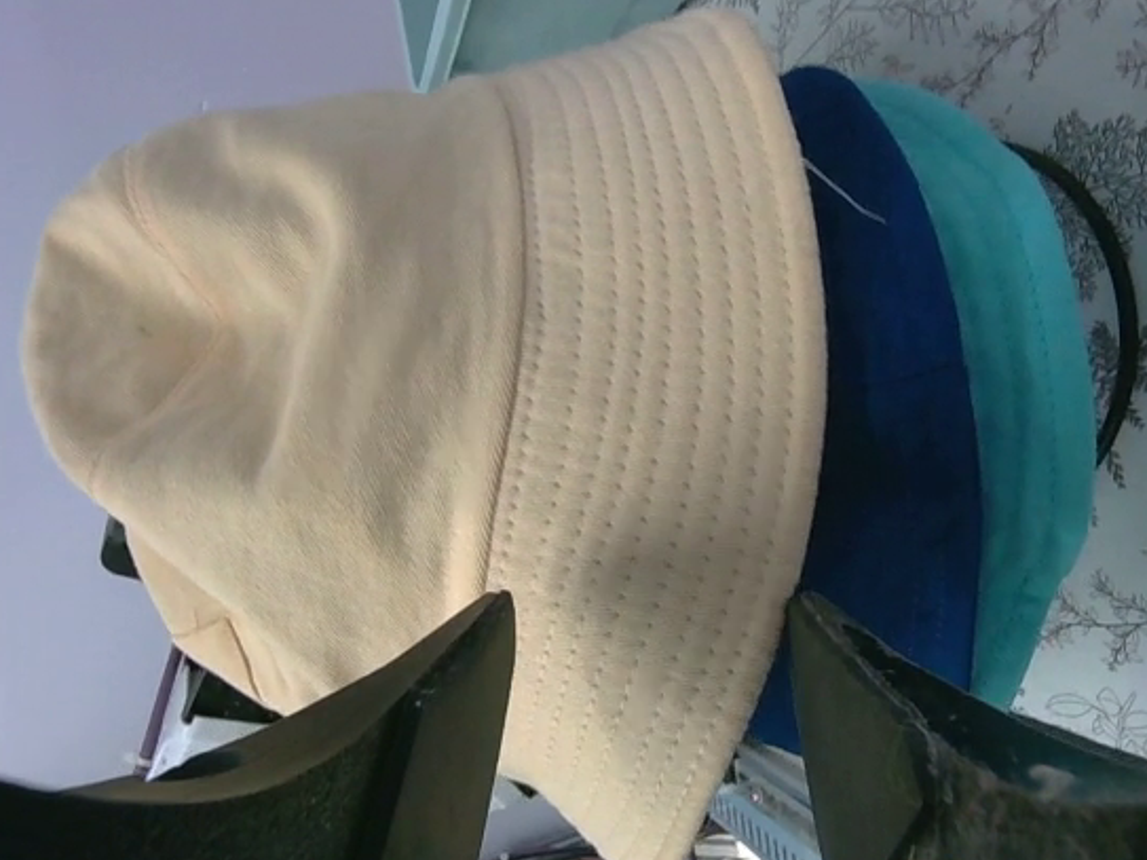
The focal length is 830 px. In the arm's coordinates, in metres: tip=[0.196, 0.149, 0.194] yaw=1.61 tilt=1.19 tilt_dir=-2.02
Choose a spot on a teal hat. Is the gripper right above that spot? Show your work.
Teal hat: at (993, 216)
Spot straight below the gripper: (734, 558)
Offset right in the picture ≈ -0.014 m, after correcting for the viewing angle (in raw pixels, the point is right of the landing spot)
Offset up in the picture ≈ 0.058 m
Picture right, in the arm's axes = (cos(yaw), sin(yaw)) = (cos(1.61), sin(1.61)) = (-0.039, 0.999)
Picture up, in the arm's axes = (-sin(yaw), cos(yaw)) = (-0.999, -0.039)
Move = offset right * picture right + offset up * picture up = -0.014 * (-0.039, 0.999) + 0.058 * (-0.999, -0.039) = (-0.057, -0.016) m
Goal = tip + move = (0.196, 0.149) + (-0.057, -0.016) = (0.139, 0.133) m
Distance to move = sqrt((-0.057)^2 + (-0.016)^2) = 0.059 m
Lined up (within 0.02 m)? 0.059 >= 0.02, so no
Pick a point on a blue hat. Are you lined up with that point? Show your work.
Blue hat: at (894, 544)
Spot straight below the gripper: (734, 558)
Offset right in the picture ≈ 0.003 m
Offset up in the picture ≈ -0.003 m
Picture right, in the arm's axes = (cos(yaw), sin(yaw)) = (cos(1.61), sin(1.61)) = (-0.039, 0.999)
Picture up, in the arm's axes = (-sin(yaw), cos(yaw)) = (-0.999, -0.039)
Move = offset right * picture right + offset up * picture up = 0.003 * (-0.039, 0.999) + (-0.003) * (-0.999, -0.039) = (0.003, 0.003) m
Goal = tip + move = (0.196, 0.149) + (0.003, 0.003) = (0.199, 0.152) m
Distance to move = sqrt(0.003^2 + 0.003^2) = 0.004 m
Lined up (within 0.02 m)? 0.004 < 0.02, so yes
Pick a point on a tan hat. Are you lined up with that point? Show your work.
Tan hat: at (383, 358)
Spot straight below the gripper: (734, 558)
Offset right in the picture ≈ -0.058 m
Offset up in the picture ≈ 0.030 m
Picture right, in the arm's axes = (cos(yaw), sin(yaw)) = (cos(1.61), sin(1.61)) = (-0.039, 0.999)
Picture up, in the arm's axes = (-sin(yaw), cos(yaw)) = (-0.999, -0.039)
Move = offset right * picture right + offset up * picture up = -0.058 * (-0.039, 0.999) + 0.030 * (-0.999, -0.039) = (-0.028, -0.059) m
Goal = tip + move = (0.196, 0.149) + (-0.028, -0.059) = (0.168, 0.090) m
Distance to move = sqrt((-0.028)^2 + (-0.059)^2) = 0.065 m
Lined up (within 0.02 m)? 0.065 >= 0.02, so no
